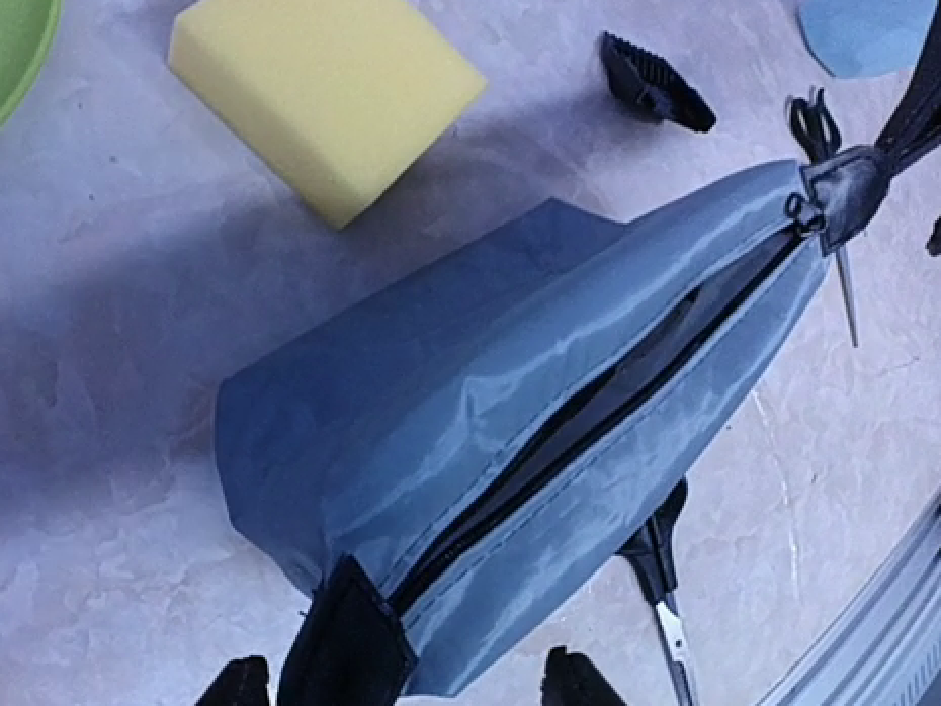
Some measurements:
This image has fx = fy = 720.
Query: Which direction, left or right, do you sweep the scissors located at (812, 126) to get it farther from the gripper, as the camera sees it?
Result: right
Query: Towing the scissors and the yellow sponge away from the lens together, is the scissors the trailing one?
Result: no
Query: With zero at the image's left edge, would a horizontal ruler reading at the scissors exceed one at the yellow sponge?
Result: yes
Query: In a depth map where nearer surfaces are rendered brighter, which of the yellow sponge or the scissors would appear brighter?
Result: the yellow sponge
Query: Suppose the picture is rotated 270 degrees clockwise. Is the yellow sponge then in the top or bottom half?
Result: bottom
